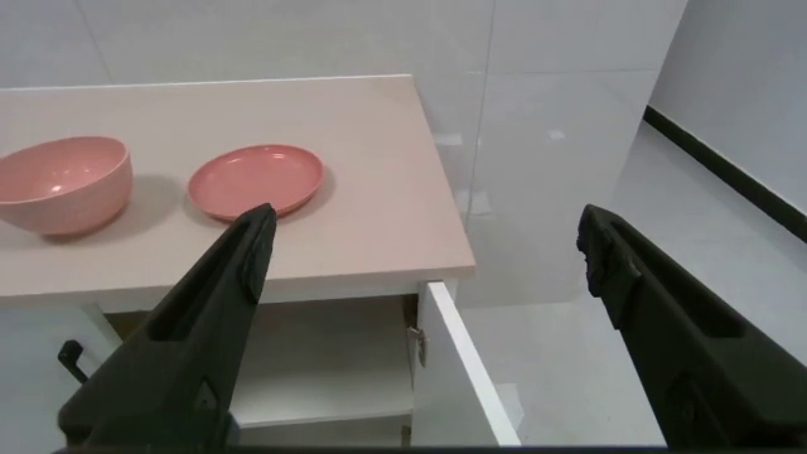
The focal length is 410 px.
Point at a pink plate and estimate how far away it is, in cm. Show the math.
Location: (256, 179)
Endpoints: (186, 189), (323, 176)
Apparent span = √((323 − 186)² + (189 − 176)²) = 138 px
Real span ≈ 16.9 cm
Depth = focal length × real span / apparent span = 410 × 16.9 / 138 = 50.2 cm
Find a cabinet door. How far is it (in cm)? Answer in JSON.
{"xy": [460, 372], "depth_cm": 36.9}
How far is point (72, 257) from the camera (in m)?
0.438
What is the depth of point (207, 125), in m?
0.682
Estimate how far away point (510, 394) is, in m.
1.087
